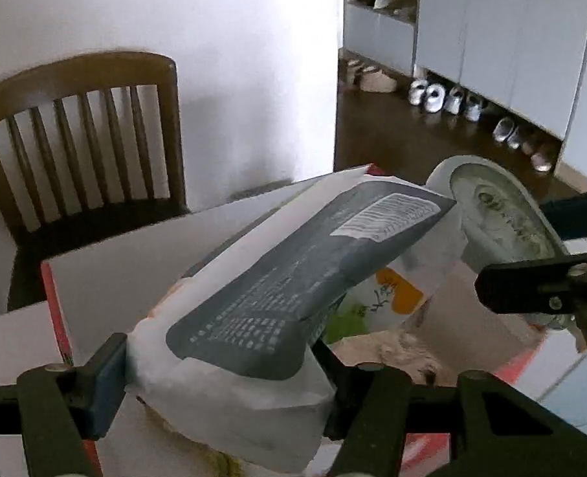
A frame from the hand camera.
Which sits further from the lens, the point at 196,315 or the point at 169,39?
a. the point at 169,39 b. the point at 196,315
a.
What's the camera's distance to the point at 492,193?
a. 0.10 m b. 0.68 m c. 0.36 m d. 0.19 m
d.
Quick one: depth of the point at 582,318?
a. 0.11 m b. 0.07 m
a.
